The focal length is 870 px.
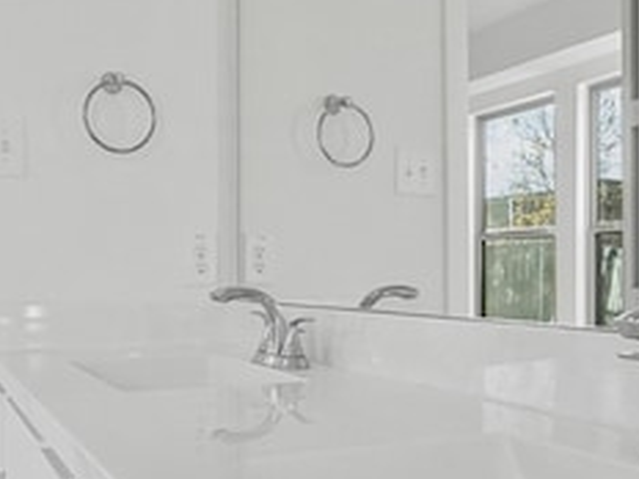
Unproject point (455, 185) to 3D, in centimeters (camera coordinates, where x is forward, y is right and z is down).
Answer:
(125, 19, -7)

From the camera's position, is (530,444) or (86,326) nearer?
(530,444)

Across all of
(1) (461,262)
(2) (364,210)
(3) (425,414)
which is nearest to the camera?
(3) (425,414)

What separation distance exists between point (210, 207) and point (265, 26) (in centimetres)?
40

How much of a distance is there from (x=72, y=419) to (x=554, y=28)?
731 millimetres

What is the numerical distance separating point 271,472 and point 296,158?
1017 millimetres

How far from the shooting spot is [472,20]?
4.04ft

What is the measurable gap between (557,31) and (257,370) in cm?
73

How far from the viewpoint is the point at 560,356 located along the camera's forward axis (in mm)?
1021

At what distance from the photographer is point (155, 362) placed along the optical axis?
1622 millimetres

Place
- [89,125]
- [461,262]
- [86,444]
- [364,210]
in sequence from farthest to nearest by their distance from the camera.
[89,125] → [364,210] → [461,262] → [86,444]

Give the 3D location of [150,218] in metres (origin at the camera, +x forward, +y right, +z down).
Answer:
(1.80, -0.36, -0.04)

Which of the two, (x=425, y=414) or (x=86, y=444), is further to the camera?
(x=425, y=414)

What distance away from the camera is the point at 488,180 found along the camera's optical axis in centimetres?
118

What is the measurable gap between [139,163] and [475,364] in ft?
2.98

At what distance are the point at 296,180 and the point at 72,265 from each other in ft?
1.58

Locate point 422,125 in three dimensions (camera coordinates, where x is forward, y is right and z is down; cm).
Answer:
(133, 15, -17)

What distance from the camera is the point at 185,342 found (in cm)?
181

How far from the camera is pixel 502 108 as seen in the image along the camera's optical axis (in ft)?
3.80

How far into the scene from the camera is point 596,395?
0.97m

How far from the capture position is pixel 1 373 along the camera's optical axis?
56.6 inches

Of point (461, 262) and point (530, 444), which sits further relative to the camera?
point (461, 262)

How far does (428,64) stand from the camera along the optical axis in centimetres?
133
